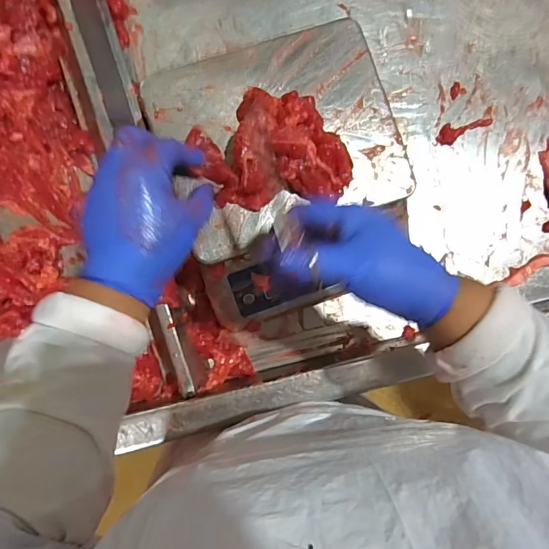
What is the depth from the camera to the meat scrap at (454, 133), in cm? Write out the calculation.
Edge pixels: (439, 145), (491, 118)
Actual size across the line of sight ≈ 7.3 cm
Size in the image = √((491 - 439)² + (145 - 118)²) = 59 px
Focal length ≈ 440 px
Depth = focal length × actual size / size in the image = 440 × 7.3 / 59 = 54.4 cm
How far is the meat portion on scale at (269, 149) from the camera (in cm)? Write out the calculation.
Edge pixels: (186, 143), (343, 143)
Actual size across the line of sight ≈ 14.2 cm
Size in the image = 343 - 186 = 157 px
Depth = focal length × actual size / size in the image = 440 × 14.2 / 157 = 39.8 cm
